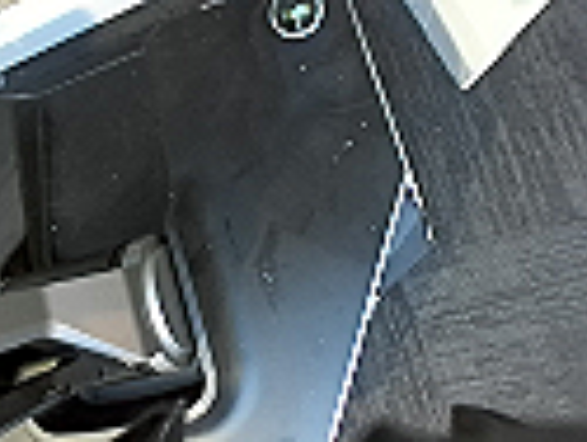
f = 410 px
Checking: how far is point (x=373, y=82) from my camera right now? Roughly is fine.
The depth is 412 millimetres.
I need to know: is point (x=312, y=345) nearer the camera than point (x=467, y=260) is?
Yep.
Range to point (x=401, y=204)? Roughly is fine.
395 millimetres.
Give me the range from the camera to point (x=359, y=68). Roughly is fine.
416 millimetres from the camera.
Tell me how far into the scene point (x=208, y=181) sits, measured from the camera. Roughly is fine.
The camera is 427 millimetres from point (x=208, y=181).
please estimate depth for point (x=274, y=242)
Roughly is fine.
407 millimetres.
